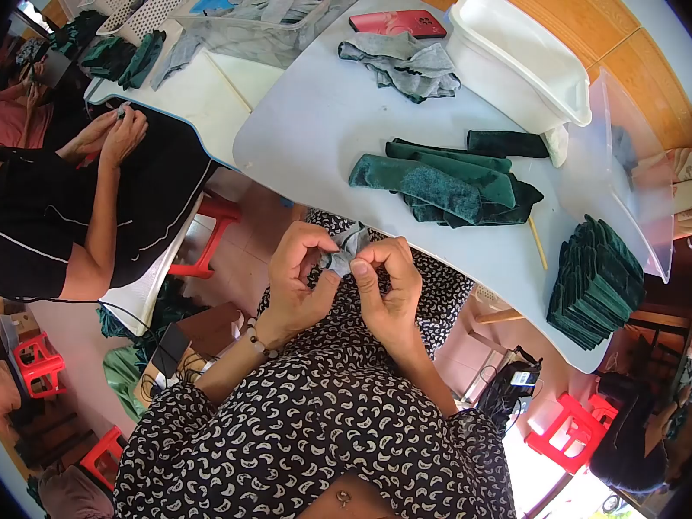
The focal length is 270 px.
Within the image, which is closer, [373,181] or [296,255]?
[296,255]

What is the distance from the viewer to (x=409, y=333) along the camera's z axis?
0.946ft

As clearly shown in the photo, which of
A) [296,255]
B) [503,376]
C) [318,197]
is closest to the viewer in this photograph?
[296,255]

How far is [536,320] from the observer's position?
0.340 metres

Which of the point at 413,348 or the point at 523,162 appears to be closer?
the point at 413,348

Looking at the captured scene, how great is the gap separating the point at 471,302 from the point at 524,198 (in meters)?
0.801

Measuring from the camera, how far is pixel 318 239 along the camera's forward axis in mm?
252

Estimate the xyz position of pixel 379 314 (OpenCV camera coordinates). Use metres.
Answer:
(0.033, 0.055, 0.264)

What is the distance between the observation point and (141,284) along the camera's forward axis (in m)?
0.587

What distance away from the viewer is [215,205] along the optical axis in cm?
89.7

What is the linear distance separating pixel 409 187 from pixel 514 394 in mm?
884

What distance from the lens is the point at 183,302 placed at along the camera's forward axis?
0.965m

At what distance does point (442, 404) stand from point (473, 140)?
15.05 inches

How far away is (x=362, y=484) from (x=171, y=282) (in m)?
1.108

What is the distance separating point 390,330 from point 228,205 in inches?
35.76

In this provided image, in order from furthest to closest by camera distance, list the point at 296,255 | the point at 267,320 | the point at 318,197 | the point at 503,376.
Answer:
the point at 503,376
the point at 318,197
the point at 267,320
the point at 296,255

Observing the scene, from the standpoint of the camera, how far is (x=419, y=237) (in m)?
0.332

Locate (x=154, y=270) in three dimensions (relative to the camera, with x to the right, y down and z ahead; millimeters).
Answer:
(-526, 34, 593)

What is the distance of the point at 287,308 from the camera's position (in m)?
0.264

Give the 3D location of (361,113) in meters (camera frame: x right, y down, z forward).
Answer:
(0.021, -0.200, 0.324)

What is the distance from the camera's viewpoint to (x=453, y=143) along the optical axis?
0.331 metres

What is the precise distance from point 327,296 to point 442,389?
0.232 m

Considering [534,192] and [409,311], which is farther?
[534,192]
